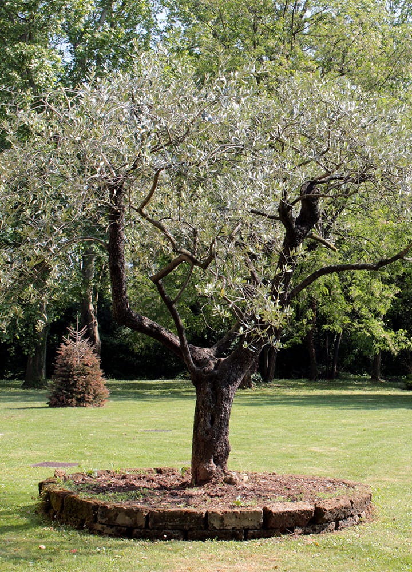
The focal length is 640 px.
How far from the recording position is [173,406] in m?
21.4

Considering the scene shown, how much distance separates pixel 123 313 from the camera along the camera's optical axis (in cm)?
722

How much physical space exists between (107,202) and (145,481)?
3.60 m

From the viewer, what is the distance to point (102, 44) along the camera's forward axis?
26.3 meters

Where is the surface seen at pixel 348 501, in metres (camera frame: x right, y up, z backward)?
(1.54, -2.33, -6.84)

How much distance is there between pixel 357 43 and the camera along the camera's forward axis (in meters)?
26.5

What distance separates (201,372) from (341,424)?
9723 millimetres

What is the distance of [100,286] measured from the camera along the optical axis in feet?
90.4

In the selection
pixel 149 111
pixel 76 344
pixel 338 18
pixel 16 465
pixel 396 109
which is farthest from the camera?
pixel 338 18

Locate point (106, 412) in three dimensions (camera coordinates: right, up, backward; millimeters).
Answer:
(-2994, -3805, -19172)

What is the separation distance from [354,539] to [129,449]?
6.62m

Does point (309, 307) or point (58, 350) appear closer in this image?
point (58, 350)

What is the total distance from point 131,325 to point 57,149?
6.93ft

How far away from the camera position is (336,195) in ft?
26.1

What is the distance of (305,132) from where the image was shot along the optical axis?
27.6 ft

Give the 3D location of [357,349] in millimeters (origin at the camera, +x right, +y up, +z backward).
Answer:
(8028, -3354, -33719)

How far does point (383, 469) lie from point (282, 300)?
14.0 feet

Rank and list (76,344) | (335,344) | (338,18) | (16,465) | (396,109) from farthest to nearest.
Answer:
1. (335,344)
2. (338,18)
3. (76,344)
4. (16,465)
5. (396,109)

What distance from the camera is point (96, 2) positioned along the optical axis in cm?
2925

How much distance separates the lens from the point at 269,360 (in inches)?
1293

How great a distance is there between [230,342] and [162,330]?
106 centimetres

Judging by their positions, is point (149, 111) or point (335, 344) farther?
point (335, 344)

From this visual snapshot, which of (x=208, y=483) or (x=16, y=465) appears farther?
(x=16, y=465)
